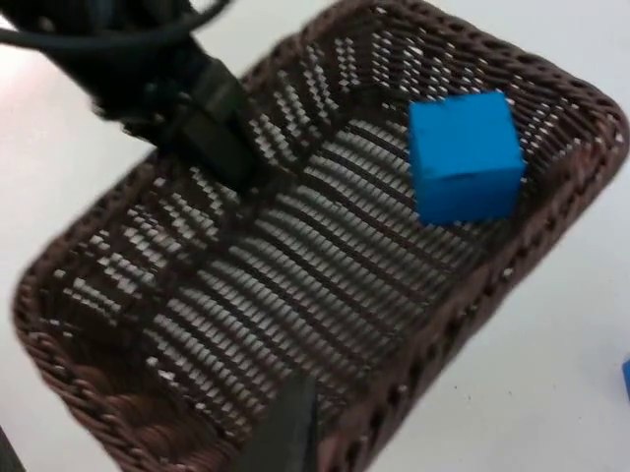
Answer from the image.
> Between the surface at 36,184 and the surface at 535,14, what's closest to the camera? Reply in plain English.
Measured from the camera, the closer of the surface at 36,184 and the surface at 535,14 is the surface at 36,184.
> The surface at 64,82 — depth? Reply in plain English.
The depth of the surface at 64,82 is 59 cm.
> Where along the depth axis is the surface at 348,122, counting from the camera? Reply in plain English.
Measured from the camera, the surface at 348,122 is 52 cm away.
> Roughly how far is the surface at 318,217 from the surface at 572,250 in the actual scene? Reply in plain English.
Between the surface at 318,217 and the surface at 572,250, the distance is 20 cm.
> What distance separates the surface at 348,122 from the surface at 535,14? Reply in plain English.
A straight line from the surface at 348,122 to the surface at 535,14 would be 25 cm long.
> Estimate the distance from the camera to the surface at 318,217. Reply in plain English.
From the lens, the surface at 318,217 is about 48 cm away.
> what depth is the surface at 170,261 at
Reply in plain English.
In camera coordinates, the surface at 170,261 has a depth of 45 cm.
